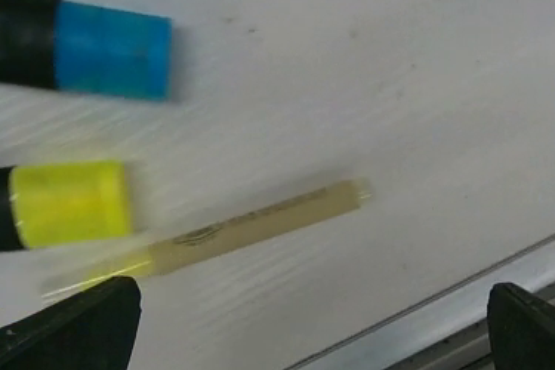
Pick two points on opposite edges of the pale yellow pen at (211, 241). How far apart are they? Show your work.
True span ~ 12.1 cm
Endpoints: (46, 296), (369, 189)
Span in pixels = sqrt((369 - 46)**2 + (296 - 189)**2) = 340 px
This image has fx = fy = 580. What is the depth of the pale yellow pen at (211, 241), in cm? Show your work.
Depth = focal length * true span / span in pixels = 580 * 12.1 / 340 = 20.6 cm
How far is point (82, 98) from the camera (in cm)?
18.7
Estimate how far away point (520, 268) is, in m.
0.244
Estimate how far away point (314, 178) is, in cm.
21.2
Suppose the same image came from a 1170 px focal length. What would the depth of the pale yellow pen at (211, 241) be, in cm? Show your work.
Depth = focal length * true span / span in pixels = 1170 * 12.1 / 340 = 41.6 cm
